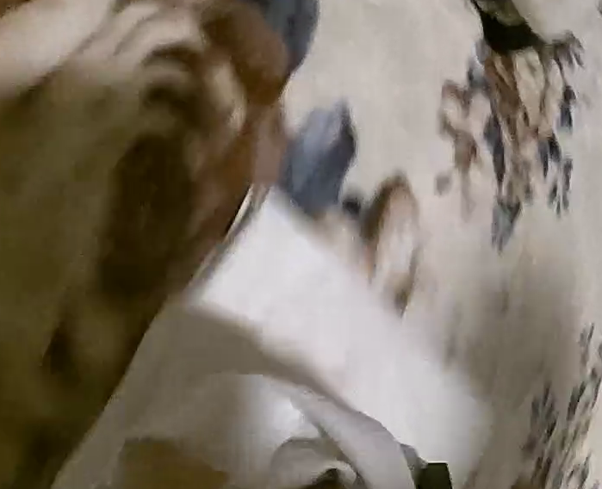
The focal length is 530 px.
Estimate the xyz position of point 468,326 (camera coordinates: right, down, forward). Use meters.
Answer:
(0.096, 0.047, 0.294)

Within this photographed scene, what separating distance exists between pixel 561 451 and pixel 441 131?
0.341m

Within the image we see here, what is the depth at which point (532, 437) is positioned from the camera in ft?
1.213

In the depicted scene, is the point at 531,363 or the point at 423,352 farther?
the point at 531,363

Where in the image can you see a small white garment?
[301, 356]

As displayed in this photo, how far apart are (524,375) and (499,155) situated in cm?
16.1

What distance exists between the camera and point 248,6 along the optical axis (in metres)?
0.178

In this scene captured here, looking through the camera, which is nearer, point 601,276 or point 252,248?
point 252,248

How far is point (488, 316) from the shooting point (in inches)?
12.17

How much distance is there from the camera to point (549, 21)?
0.824 ft

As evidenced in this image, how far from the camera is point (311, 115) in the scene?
0.676ft

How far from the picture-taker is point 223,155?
178 mm

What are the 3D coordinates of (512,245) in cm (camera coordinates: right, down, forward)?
(13.6, -0.2, 32.6)

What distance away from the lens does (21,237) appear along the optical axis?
0.432 ft

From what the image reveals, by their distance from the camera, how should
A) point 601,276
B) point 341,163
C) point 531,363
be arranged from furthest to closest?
point 601,276
point 531,363
point 341,163

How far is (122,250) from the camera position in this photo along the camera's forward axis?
155mm

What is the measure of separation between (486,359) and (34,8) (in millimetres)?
300

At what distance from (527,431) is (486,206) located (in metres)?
0.190
